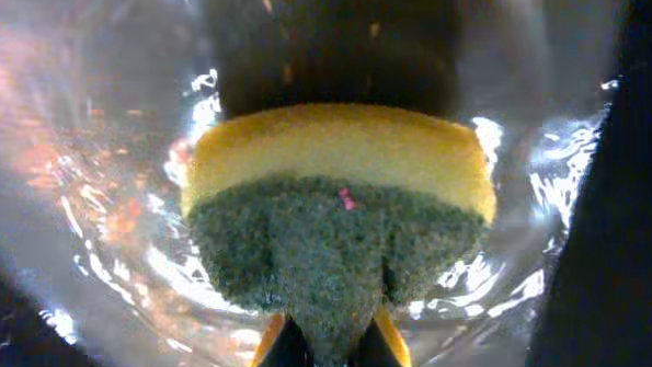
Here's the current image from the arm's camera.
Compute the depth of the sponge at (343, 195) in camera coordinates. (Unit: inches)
2.6

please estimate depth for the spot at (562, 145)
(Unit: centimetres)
8.7

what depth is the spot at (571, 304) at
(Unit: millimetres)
107

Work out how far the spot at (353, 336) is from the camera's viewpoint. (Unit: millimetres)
68

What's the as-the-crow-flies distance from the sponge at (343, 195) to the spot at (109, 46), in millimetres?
60

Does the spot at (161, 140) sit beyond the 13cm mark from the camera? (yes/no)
No.

